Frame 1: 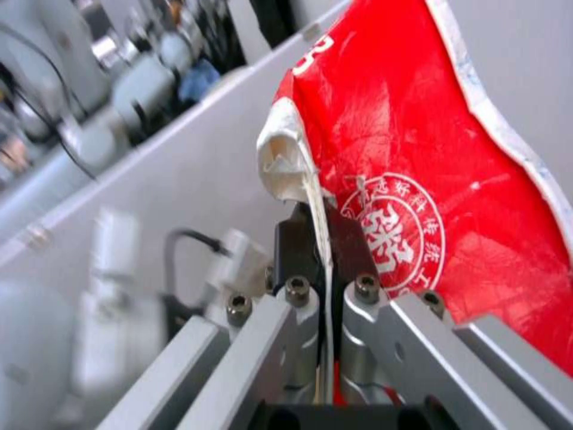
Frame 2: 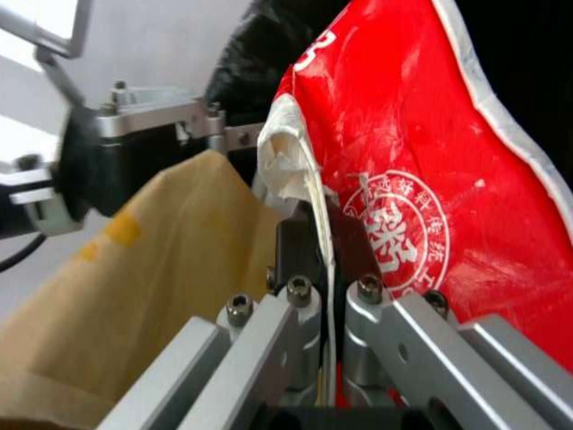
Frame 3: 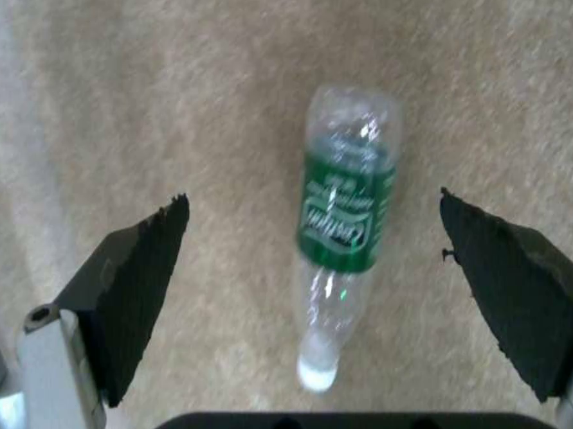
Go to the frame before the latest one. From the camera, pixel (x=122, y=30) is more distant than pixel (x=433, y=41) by 412 mm.
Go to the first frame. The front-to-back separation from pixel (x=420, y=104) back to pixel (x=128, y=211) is 516 mm.
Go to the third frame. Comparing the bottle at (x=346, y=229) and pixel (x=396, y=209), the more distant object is pixel (x=396, y=209).
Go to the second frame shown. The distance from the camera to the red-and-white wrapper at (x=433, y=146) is 124 mm.
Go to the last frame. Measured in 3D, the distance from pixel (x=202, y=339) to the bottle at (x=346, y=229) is 214 mm.
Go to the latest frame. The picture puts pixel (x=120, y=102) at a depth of 311 mm.
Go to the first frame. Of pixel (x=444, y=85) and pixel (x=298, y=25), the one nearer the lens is pixel (x=444, y=85).
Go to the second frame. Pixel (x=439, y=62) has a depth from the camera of 124 mm.
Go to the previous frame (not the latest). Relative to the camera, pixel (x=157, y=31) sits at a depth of 562 mm.
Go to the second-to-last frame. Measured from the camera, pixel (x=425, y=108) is 126 mm away.
